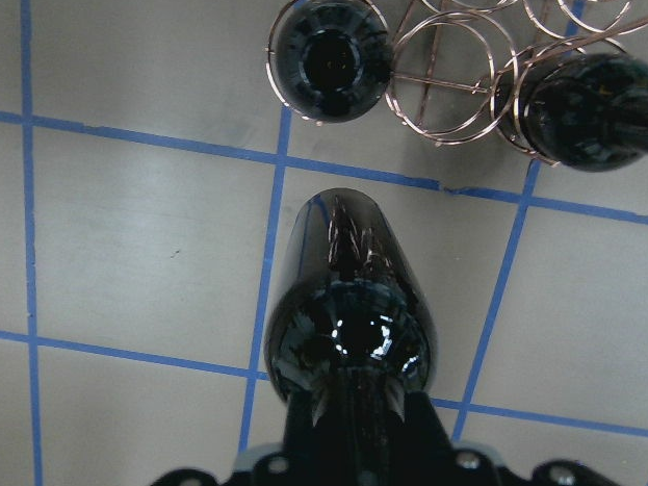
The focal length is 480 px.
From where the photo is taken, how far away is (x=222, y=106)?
17.60 inches

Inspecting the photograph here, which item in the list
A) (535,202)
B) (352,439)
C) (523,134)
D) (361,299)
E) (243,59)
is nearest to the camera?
(352,439)

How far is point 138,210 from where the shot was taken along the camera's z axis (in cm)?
48.1

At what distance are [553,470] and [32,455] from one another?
0.656 metres

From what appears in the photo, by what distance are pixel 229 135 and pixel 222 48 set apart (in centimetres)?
7.7

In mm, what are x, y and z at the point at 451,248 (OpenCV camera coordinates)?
(128, 5, 479)

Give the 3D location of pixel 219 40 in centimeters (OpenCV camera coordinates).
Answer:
(-9.3, -18.2, 42.9)

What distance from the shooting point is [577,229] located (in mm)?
468

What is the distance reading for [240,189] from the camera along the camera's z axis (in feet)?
1.542

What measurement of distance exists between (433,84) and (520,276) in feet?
0.687

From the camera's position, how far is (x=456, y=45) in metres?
0.421

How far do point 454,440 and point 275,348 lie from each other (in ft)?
1.368

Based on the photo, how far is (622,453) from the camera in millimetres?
545

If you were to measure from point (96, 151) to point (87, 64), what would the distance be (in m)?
0.080

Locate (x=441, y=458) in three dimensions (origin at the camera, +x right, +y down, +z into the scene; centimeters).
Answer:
(2.8, 5.2, 11.5)

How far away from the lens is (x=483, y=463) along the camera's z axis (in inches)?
4.35

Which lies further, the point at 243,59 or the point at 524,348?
the point at 524,348

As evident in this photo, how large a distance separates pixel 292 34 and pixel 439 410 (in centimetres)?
43.0

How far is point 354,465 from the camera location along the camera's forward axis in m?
0.124

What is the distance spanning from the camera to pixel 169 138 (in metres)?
0.458

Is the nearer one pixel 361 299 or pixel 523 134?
pixel 361 299

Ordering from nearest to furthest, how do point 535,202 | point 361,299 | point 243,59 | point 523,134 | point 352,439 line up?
1. point 352,439
2. point 361,299
3. point 523,134
4. point 243,59
5. point 535,202

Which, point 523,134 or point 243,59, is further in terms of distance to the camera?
point 243,59
